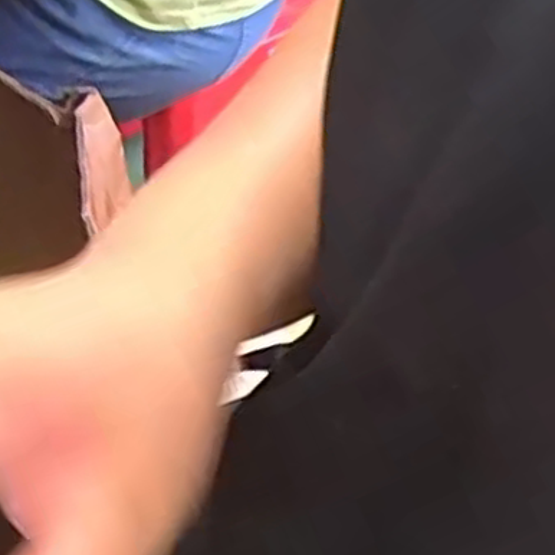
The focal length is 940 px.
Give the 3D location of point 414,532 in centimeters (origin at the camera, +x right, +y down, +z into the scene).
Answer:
(3.7, 6.9, 25.7)

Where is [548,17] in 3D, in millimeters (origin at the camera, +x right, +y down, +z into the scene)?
(62, -59, 208)

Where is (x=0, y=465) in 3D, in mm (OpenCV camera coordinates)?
(-58, 39, 201)

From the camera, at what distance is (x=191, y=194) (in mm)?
306

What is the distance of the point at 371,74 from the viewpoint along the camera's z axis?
0.278 metres

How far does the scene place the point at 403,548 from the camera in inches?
10.31

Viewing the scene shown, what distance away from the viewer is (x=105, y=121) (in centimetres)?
85.4

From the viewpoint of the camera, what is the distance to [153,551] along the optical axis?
0.222 metres

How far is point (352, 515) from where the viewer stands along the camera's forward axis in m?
0.274

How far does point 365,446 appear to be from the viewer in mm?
263

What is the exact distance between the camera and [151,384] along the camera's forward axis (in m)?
0.223

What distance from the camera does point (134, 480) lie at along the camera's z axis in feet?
0.717
